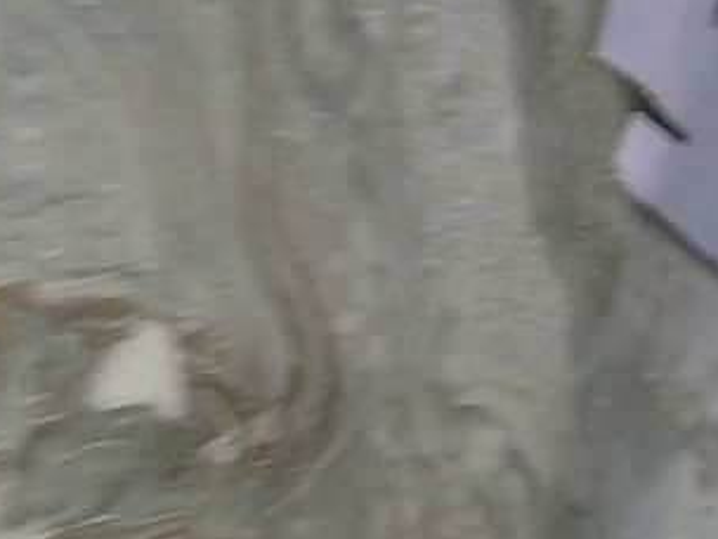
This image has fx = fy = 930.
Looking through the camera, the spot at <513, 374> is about 0.280 m away.
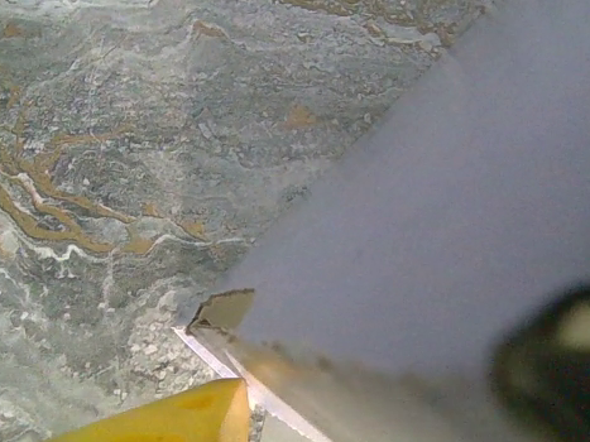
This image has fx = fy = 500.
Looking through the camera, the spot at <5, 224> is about 0.128 m away.
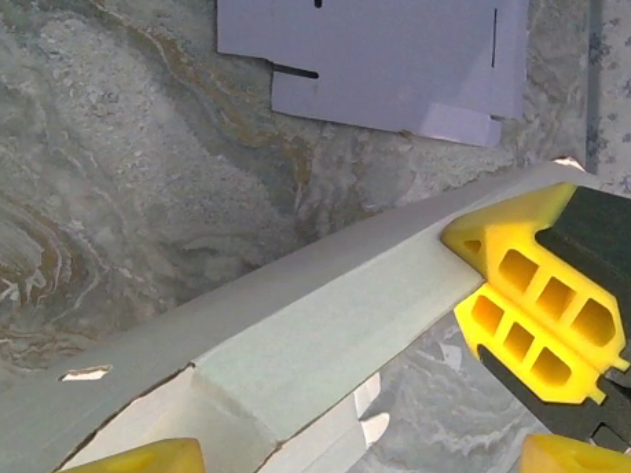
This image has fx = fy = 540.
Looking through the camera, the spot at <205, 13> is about 0.314 m away.
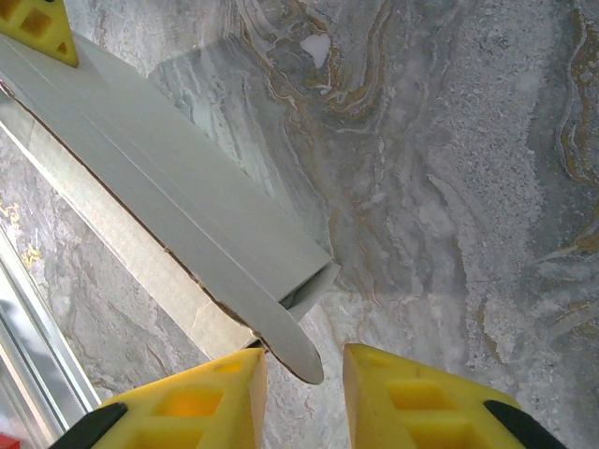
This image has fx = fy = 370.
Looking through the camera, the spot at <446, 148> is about 0.219 m away.
